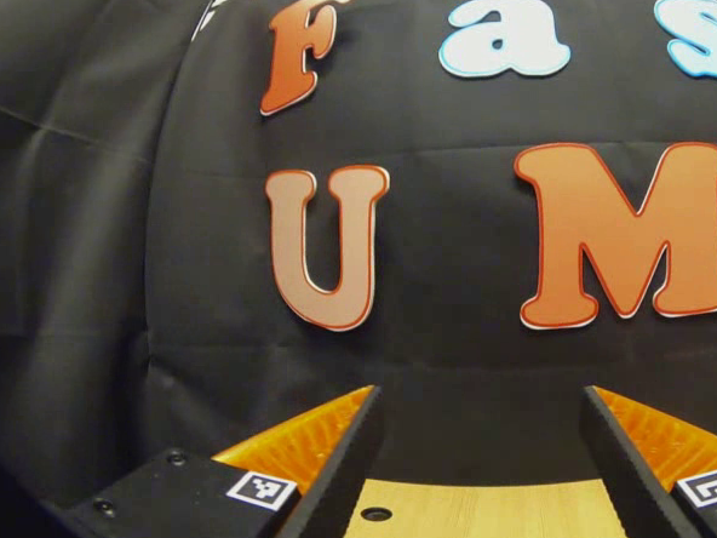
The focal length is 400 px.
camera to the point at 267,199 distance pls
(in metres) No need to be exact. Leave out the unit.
0.83
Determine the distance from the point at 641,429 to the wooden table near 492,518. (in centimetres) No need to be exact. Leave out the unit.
68
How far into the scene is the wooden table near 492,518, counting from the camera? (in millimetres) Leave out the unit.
560
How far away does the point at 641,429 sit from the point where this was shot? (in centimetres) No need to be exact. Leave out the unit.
9
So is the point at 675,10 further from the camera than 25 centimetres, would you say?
Yes
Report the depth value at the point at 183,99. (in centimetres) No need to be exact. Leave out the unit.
85
